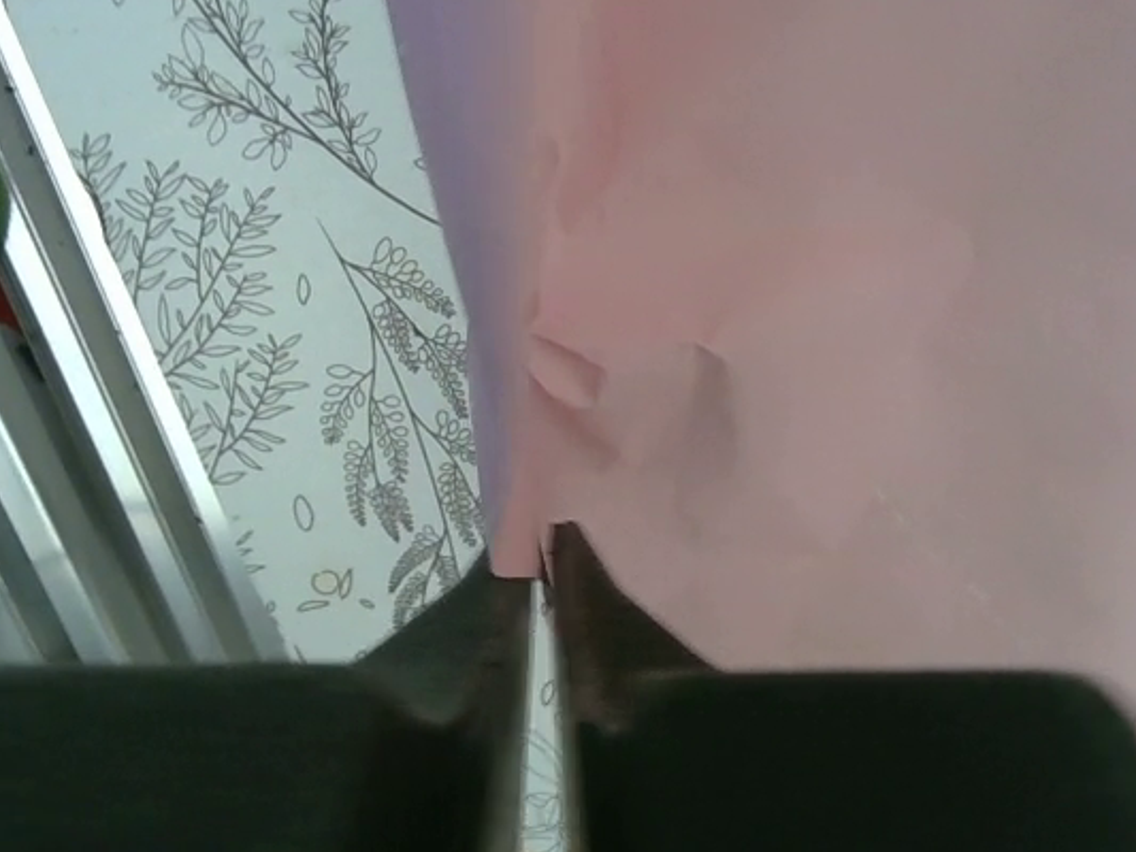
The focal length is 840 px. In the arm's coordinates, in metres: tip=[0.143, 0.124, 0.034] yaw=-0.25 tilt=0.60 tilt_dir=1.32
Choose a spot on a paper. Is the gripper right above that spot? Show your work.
Paper: pixel (847, 292)
Going straight down, the gripper lands at: (541, 493)
Gap right in the picture ≈ 0.059 m
Gap up in the picture ≈ 0.041 m
Picture right, in the arm's axes = (cos(yaw), sin(yaw)) = (cos(-0.25), sin(-0.25)) = (0.969, -0.247)
Picture up, in the arm's axes = (-sin(yaw), cos(yaw)) = (0.247, 0.969)
Move = gap right · picture right + gap up · picture up = 0.059 · (0.969, -0.247) + 0.041 · (0.247, 0.969) = (0.067, 0.025) m
New position = tip + move = (0.143, 0.124) + (0.067, 0.025) = (0.210, 0.149) m
Distance to move = √(0.067² + 0.025²) = 0.072 m
Lined up (within 0.02 m)? 0.072 ≥ 0.02, so no
